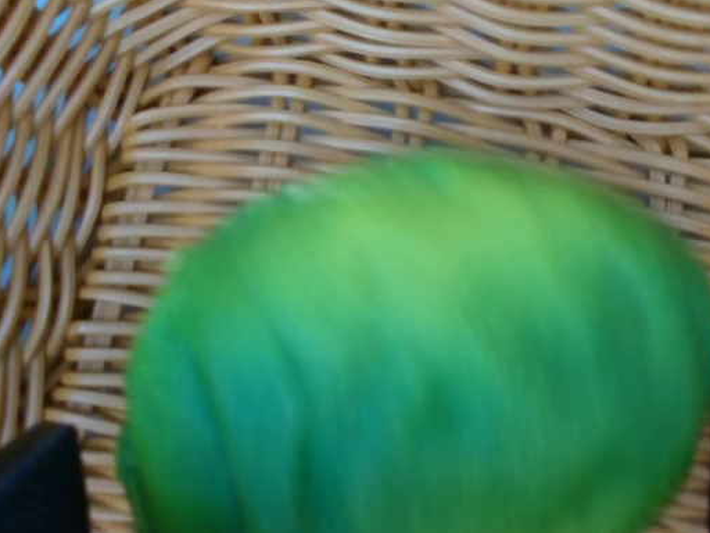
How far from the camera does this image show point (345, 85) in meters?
0.17

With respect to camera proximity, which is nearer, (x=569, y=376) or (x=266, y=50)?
(x=569, y=376)

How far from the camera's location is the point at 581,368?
120 mm

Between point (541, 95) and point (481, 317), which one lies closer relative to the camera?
point (481, 317)

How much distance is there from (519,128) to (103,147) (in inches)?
3.36

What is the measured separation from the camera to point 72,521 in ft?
0.38

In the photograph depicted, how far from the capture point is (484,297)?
0.392ft

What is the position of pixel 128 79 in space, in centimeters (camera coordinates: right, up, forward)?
(-4.7, 3.8, 17.3)

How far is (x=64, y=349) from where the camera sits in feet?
0.57

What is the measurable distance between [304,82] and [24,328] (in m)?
0.07

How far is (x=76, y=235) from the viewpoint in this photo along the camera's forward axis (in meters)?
0.17

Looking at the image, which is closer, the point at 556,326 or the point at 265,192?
the point at 556,326

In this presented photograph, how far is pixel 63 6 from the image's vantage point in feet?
0.50

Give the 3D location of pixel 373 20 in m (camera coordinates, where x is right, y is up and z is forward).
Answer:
(0.004, 0.048, 0.161)

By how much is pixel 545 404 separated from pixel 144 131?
10.3 cm

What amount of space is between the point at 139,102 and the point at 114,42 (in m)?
0.01

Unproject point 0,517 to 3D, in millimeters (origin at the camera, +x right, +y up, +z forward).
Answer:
(-40, -28, 96)

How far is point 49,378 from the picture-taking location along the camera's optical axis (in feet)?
0.57

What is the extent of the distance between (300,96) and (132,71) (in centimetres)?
3.4

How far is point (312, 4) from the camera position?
0.522ft

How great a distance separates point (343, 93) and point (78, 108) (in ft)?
0.17
